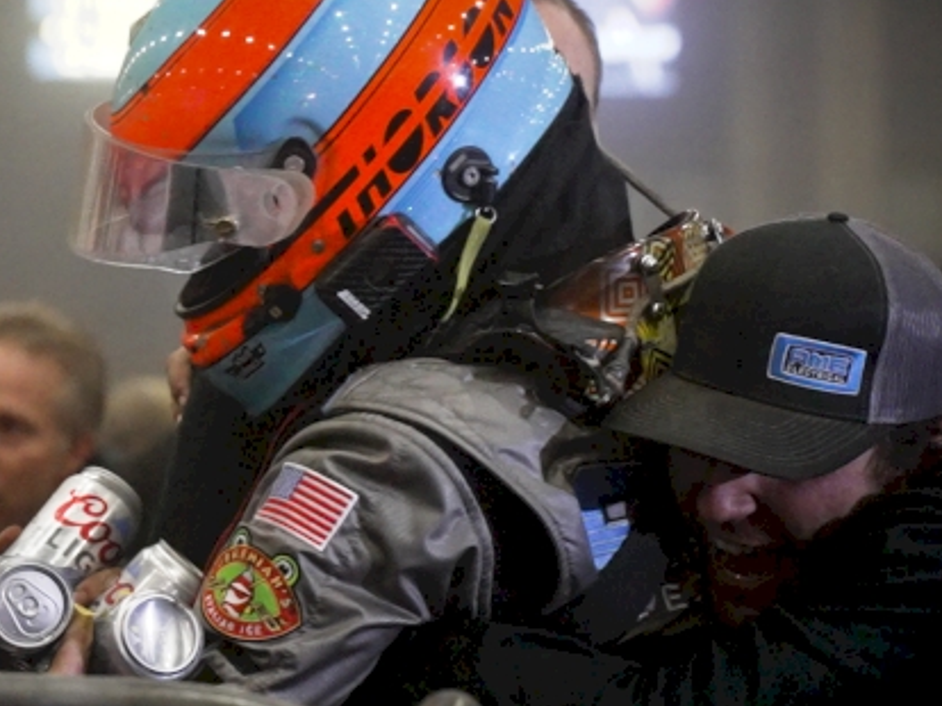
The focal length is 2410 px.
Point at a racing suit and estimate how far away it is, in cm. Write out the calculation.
Position in the image: (401, 531)
Endpoints: (215, 668), (574, 408)
Size in pixels = √((574 − 215)² + (668 − 408)²) = 443 px
Physical size ≈ 26.3 cm
Distance = focal length × physical size / size in pixels = 2410 × 26.3 / 443 = 143.1 cm
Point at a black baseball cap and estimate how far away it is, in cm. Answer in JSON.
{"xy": [802, 351], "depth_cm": 140.0}
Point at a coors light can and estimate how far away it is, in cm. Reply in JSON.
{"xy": [51, 563], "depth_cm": 159.4}
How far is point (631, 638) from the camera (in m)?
1.49
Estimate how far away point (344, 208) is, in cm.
161.2
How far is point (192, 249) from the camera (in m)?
1.66
